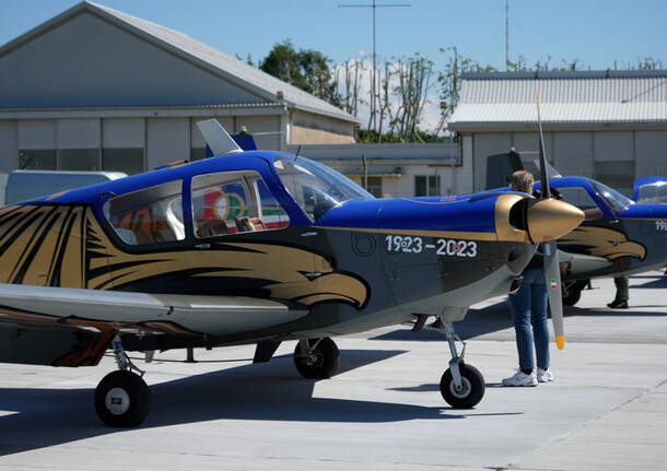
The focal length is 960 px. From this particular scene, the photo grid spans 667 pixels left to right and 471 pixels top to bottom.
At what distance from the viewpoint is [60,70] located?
39.6 m

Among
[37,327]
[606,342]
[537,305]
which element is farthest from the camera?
[606,342]

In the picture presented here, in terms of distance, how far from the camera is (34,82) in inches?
1567

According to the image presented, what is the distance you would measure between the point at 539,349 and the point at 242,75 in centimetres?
3125

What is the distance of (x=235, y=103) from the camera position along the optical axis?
37.9m

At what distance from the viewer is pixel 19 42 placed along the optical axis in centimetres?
3959

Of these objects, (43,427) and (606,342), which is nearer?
(43,427)

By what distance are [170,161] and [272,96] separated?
4.72 metres

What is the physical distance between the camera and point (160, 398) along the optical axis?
29.8 feet

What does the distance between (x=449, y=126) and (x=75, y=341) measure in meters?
25.9

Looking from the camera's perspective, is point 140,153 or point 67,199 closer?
point 67,199

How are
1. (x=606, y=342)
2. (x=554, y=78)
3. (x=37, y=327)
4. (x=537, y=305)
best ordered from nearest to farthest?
1. (x=37, y=327)
2. (x=537, y=305)
3. (x=606, y=342)
4. (x=554, y=78)

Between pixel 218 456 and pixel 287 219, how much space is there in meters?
2.34

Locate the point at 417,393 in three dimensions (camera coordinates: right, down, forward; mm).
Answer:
(781, 1480, 8930)

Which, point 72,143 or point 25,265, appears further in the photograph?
point 72,143

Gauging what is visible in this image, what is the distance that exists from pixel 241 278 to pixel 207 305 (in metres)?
0.68

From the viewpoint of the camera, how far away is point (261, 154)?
8578 mm

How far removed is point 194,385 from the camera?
9.82m

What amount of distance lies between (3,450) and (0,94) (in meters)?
36.1

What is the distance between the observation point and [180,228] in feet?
28.0

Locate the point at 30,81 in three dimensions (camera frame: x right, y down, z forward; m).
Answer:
(-12.64, -6.42, 39.84)

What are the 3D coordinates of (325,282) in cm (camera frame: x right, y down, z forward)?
(-7, 40, 811)

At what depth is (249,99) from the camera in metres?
37.8
